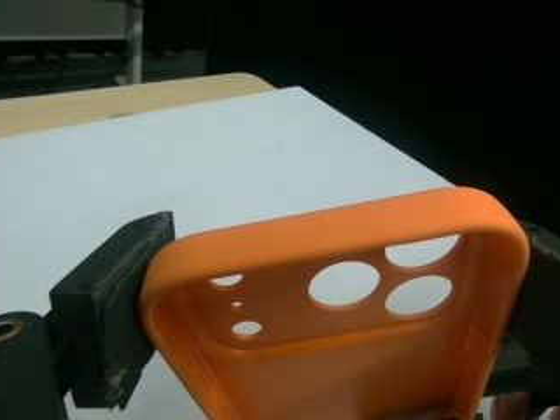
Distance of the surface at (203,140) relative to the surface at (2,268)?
Roughly 8.0 in

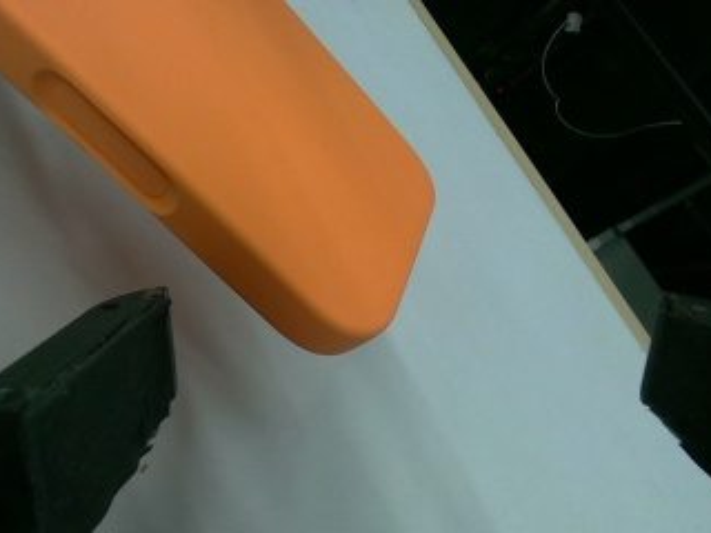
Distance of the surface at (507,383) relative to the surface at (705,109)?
Roughly 35.6 in

